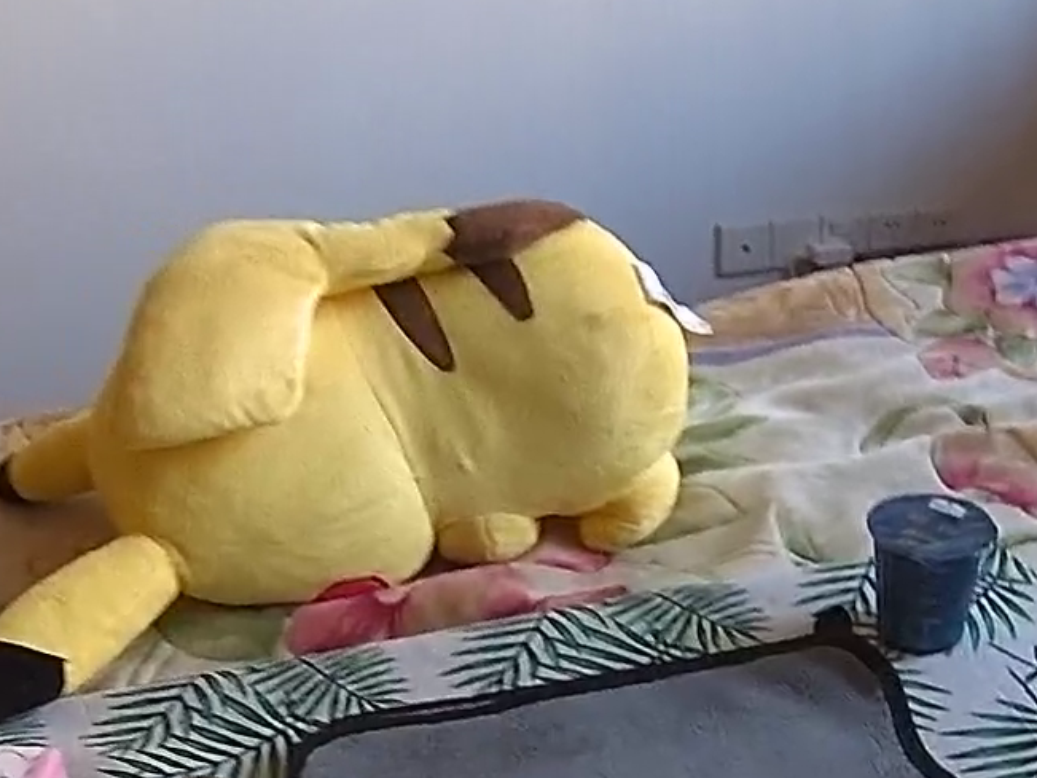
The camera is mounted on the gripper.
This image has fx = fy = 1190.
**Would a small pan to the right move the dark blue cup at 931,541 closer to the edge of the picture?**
no

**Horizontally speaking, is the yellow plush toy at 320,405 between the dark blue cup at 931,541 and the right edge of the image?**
no

